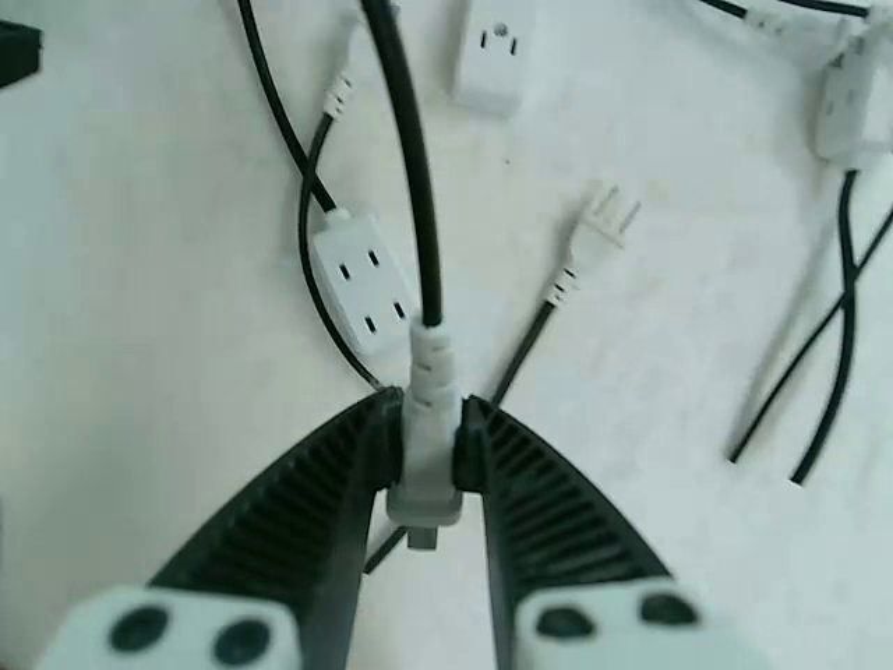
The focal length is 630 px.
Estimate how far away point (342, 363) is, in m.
0.253
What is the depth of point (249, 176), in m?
0.255
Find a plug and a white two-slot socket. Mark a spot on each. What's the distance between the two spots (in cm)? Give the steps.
Plug: at (609, 215), depth ≈ 26.4 cm
White two-slot socket: at (497, 41), depth ≈ 24.6 cm
Gap across the image ≈ 8.0 cm
Depth gap = 26.4 - 24.6 = 1.8 cm
Total distance = sqrt(gap across the image^2 + depth gap^2) = sqrt(8.0^2 + 1.8^2) = 8.2 cm
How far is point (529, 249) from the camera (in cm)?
26.2
